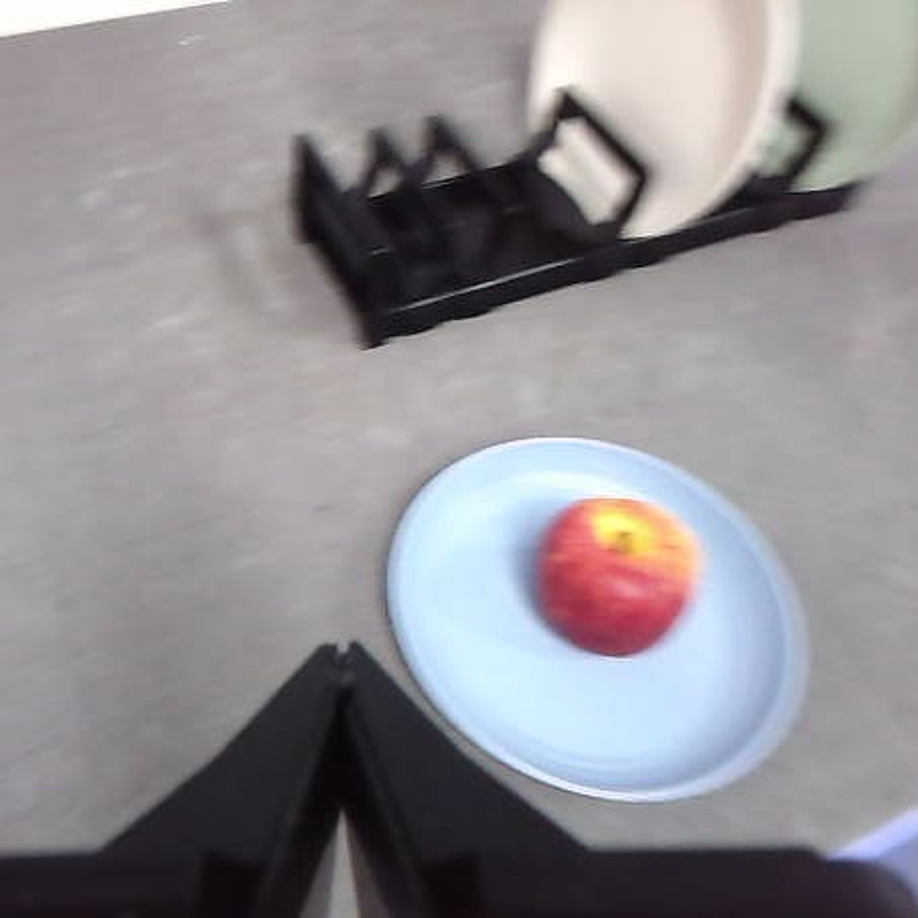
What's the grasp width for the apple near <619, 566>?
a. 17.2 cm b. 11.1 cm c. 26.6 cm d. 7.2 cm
d. 7.2 cm
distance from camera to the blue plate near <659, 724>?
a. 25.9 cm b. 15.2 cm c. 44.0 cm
c. 44.0 cm
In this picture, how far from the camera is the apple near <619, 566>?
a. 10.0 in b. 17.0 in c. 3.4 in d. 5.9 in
b. 17.0 in
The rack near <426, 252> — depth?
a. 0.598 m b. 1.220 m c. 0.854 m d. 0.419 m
a. 0.598 m
